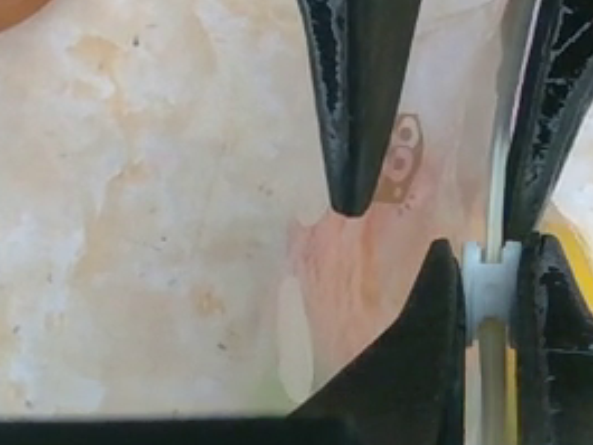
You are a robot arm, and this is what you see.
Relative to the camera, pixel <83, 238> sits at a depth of 40.2 cm.
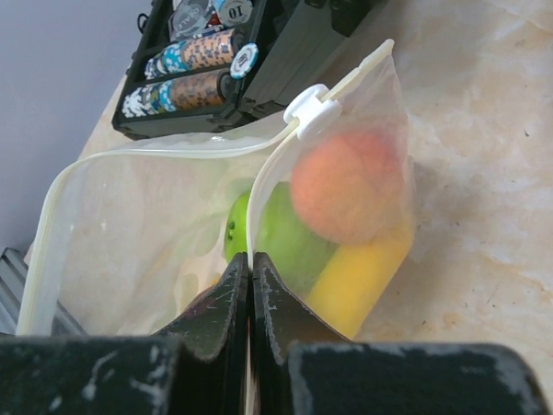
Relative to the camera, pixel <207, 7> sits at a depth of 46.4 cm.
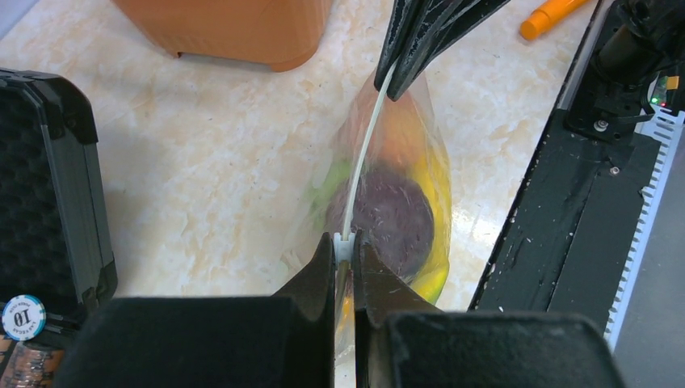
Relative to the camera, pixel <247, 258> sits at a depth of 37.4 cm.
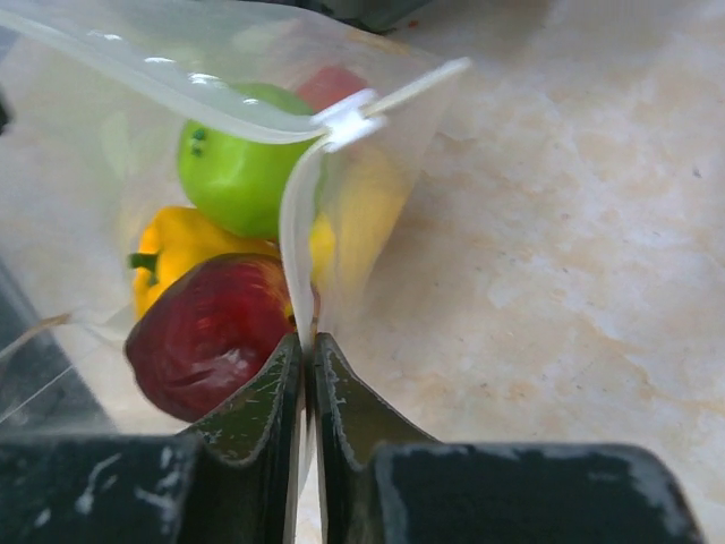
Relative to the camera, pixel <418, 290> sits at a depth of 30.5 cm.
